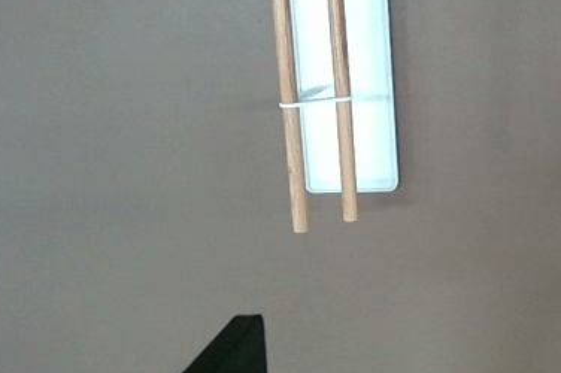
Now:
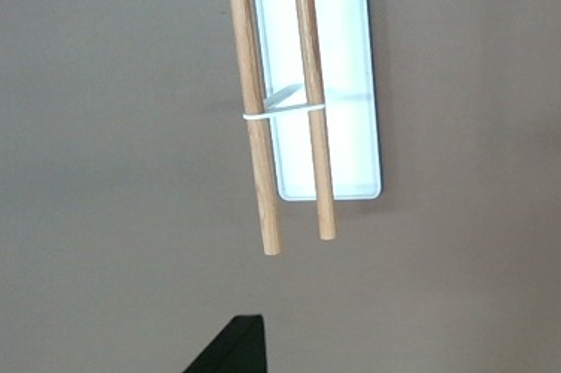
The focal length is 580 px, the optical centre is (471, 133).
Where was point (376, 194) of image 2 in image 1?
[393, 188]
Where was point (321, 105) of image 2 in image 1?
[348, 97]
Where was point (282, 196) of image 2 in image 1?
[308, 187]
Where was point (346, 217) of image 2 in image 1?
[365, 209]
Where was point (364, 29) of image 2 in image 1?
[386, 35]
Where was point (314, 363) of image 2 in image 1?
[332, 350]
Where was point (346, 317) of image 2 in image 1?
[364, 305]
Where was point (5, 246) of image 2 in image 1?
[54, 235]
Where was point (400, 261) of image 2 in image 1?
[415, 252]
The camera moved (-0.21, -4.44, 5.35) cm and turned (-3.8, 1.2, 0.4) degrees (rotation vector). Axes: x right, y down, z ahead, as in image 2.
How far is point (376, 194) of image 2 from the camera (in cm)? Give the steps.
Match in image 1: (393, 188)
Lens distortion: small
Corrected for the turn = (393, 188) rotated by (3.8, -1.2, -0.4) degrees = (381, 150)
Parallax in y = 150 - 194 = -44 px
Pixels from centre = 150 - 133 = 17 px
Depth = (focal length * move down - pixels from centre * move ahead) / parallax = (580 * (-4.44) - 17 * 5.35) / (-44) = (-2575.2 - 90.95) / (-44) = -2666.15 / (-44) = 60.6 cm
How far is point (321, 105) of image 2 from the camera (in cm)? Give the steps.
Match in image 1: (348, 97)
Lens distortion: small
Corrected for the turn = (348, 97) rotated by (3.8, -1.2, -0.4) degrees = (334, 59)
Parallax in y = 59 - 105 = -46 px
Pixels from centre = 59 - 133 = -74 px
Depth = (focal length * move down - pixels from centre * move ahead) / parallax = (580 * (-4.44) - (-74) * 5.35) / (-46) = (-2575.2 - (-395.9)) / (-46) = -2179.3 / (-46) = 47.4 cm
